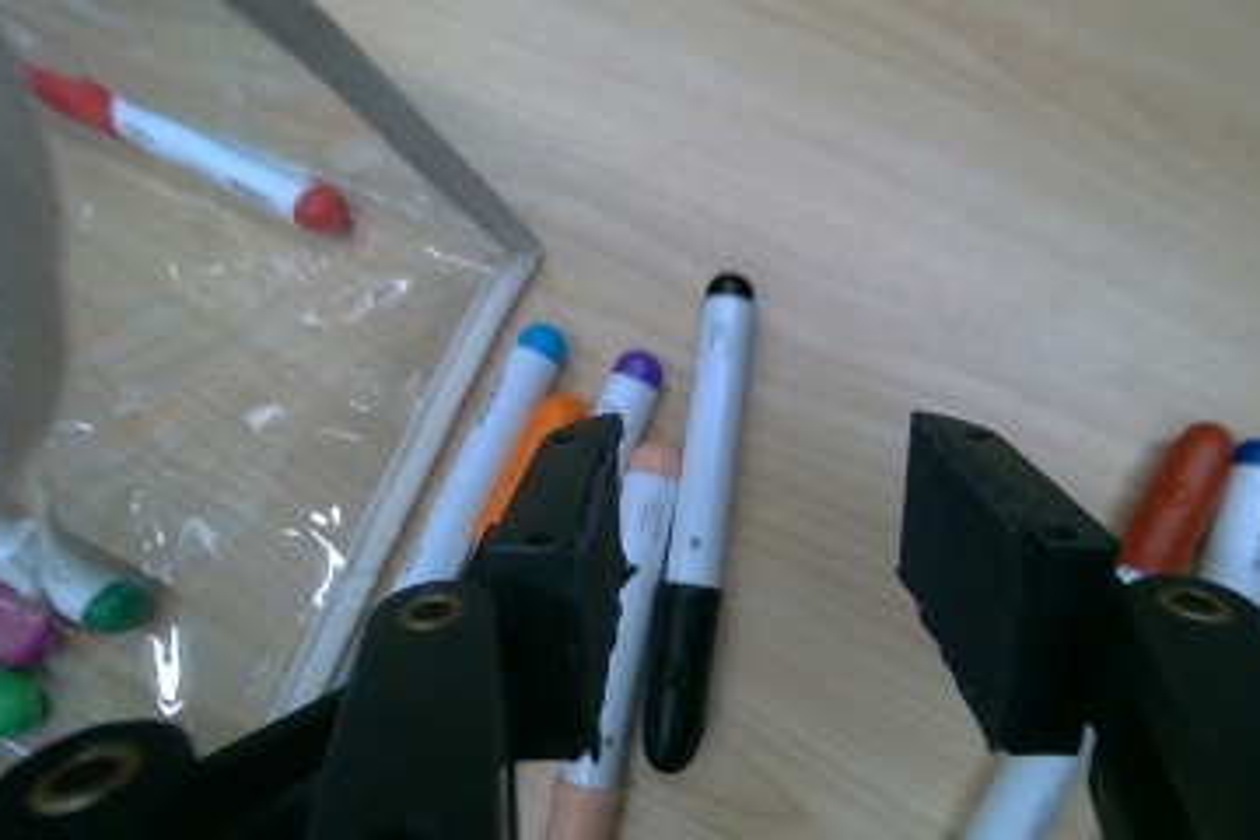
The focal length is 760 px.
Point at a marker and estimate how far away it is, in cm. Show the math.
Position in the image: (687, 610)
Edge pixels: (665, 772), (730, 275)
Apparent size = sqrt((730 - 665)^2 + (772 - 275)^2) = 501 px
Actual size: about 13.4 cm
Depth = focal length * actual size / apparent size = 760 * 13.4 / 501 = 20.3 cm
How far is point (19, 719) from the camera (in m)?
0.207
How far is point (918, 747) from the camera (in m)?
0.198
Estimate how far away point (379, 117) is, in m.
0.166
